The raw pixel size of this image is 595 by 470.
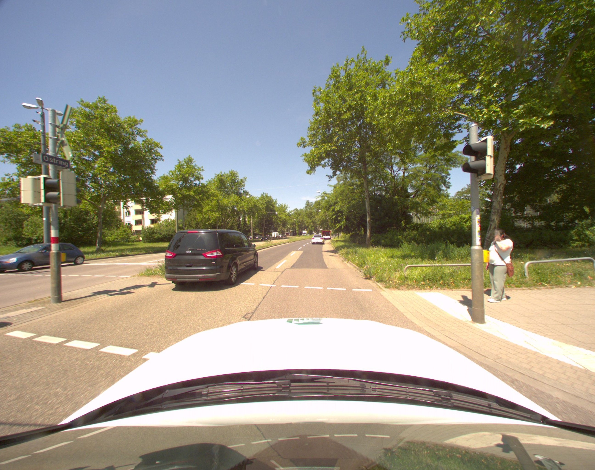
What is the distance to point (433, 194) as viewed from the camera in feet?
68.3

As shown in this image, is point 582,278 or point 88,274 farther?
point 88,274

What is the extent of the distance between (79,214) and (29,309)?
40255 mm

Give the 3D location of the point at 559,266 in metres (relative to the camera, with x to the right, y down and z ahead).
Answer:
(7.14, 0.90, 6.17)

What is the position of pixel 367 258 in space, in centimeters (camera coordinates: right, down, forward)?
(294, 107, 987)

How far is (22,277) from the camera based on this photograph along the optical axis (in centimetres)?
854

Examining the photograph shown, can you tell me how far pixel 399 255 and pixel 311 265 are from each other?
4671 mm

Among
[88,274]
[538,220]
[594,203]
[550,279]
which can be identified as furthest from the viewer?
[538,220]

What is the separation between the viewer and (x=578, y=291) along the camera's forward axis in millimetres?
4739

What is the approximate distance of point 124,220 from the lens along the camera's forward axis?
61.1 metres

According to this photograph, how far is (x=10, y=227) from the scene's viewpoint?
3248 centimetres

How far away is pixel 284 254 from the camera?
15860mm

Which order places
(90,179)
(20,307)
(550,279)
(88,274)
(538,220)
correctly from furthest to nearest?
(90,179)
(538,220)
(88,274)
(550,279)
(20,307)

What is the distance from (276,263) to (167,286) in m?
5.64

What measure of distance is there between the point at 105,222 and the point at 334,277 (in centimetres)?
4263

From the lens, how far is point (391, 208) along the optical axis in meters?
20.2

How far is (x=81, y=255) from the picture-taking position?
538 inches

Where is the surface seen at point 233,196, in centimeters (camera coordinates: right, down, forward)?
(-1421, -766, 4617)

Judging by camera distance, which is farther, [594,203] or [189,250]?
[594,203]

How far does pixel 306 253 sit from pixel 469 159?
45.7 ft

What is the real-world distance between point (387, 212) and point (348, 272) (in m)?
15.3

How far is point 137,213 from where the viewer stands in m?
61.6
